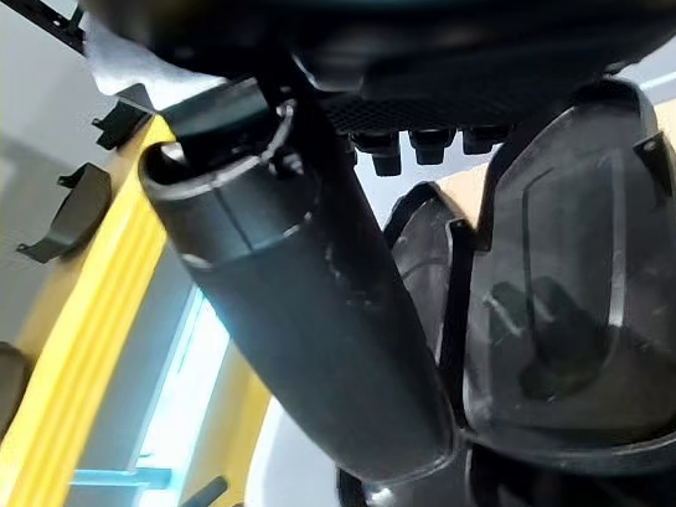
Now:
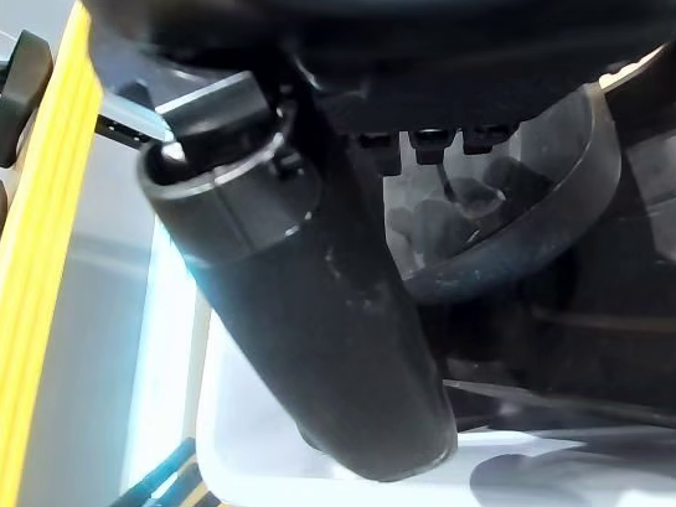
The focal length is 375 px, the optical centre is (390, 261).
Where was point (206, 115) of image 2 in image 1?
on the gripper
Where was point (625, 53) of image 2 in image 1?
on the gripper
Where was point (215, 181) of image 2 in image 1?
on the gripper
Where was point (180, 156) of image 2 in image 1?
on the gripper
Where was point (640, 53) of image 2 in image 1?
on the gripper
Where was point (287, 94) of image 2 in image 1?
on the gripper
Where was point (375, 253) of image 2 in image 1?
on the gripper
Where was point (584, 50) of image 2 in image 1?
on the gripper
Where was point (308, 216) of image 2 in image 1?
on the gripper
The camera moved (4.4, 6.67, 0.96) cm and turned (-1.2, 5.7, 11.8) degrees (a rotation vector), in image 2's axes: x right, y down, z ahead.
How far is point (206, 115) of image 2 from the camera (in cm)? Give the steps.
Match in image 1: it moves with the camera, so can't triangulate
Estimated depth ≈ 5.1 cm
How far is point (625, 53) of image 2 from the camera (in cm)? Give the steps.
Match in image 1: it moves with the camera, so can't triangulate
Estimated depth ≈ 5.2 cm
